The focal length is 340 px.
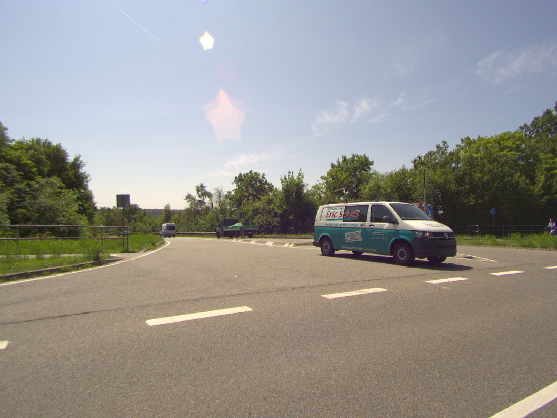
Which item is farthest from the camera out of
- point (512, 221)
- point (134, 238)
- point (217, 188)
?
point (217, 188)

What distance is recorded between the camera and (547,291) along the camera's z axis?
6620 mm

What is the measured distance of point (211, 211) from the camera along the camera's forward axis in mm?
56244

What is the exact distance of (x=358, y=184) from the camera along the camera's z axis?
137ft

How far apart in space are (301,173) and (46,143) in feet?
96.4

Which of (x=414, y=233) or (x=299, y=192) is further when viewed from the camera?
(x=299, y=192)

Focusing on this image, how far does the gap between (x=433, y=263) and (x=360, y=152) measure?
122ft

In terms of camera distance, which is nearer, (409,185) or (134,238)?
(134,238)

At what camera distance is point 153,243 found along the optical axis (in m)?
20.1

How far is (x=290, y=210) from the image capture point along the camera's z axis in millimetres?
40674

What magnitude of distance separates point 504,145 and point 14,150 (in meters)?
48.9

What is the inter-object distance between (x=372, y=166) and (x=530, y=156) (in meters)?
16.8

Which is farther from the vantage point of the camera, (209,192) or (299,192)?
(209,192)

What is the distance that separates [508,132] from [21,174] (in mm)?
49685

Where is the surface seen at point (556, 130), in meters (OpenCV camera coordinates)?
(32.01, -8.71, 40.29)

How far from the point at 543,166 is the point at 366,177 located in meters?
18.8

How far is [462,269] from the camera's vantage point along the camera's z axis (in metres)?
9.05

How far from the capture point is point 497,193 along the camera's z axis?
34484 millimetres

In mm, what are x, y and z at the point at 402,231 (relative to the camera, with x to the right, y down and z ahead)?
(3643, 636, 10196)

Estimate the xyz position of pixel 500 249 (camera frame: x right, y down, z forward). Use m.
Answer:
(9.54, 1.70, 15.00)

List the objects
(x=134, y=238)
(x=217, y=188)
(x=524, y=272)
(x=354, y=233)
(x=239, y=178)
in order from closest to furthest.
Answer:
(x=524, y=272) → (x=354, y=233) → (x=134, y=238) → (x=239, y=178) → (x=217, y=188)

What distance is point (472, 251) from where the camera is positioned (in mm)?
14310

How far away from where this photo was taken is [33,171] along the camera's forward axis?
31606 mm
